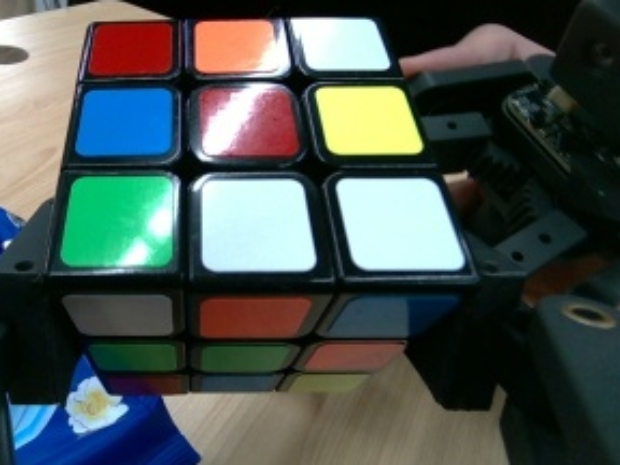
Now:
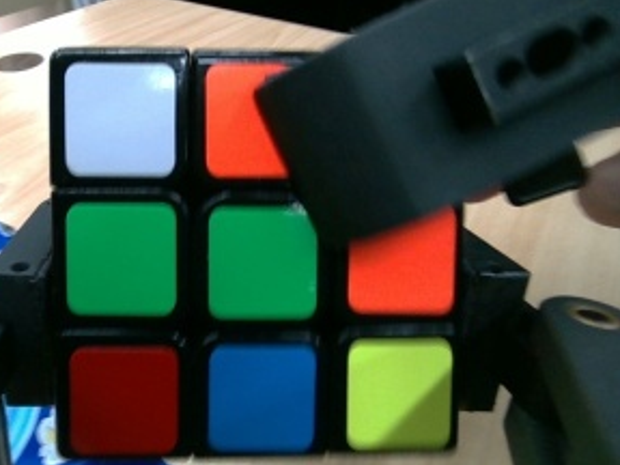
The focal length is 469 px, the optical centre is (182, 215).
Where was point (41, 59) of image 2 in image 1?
[25, 54]
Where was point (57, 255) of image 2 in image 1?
moved
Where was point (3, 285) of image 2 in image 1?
on the gripper
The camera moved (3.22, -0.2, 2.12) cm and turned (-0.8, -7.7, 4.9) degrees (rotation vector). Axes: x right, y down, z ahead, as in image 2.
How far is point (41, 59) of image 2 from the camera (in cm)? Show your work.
Same point in image 1: (25, 54)
Lens distortion: small
Without the rotation = (25, 54) rotated by (0.8, 7.7, -4.9) degrees = (79, 64)
Shift in x = 79 - 41 = 38 px
Pixels from centre = 79 - 182 = -103 px
Depth = (focal length × move right - pixels from centre × move ahead) / shift = (469 × 3.22 - (-103) × 2.12) / 38 = (1510.18 - (-218.36)) / 38 = 1728.54 / 38 = 45.5 cm
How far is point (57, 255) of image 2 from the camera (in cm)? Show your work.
Same point in image 1: it moved, so can't triangulate
Depth ≈ 7.0 cm
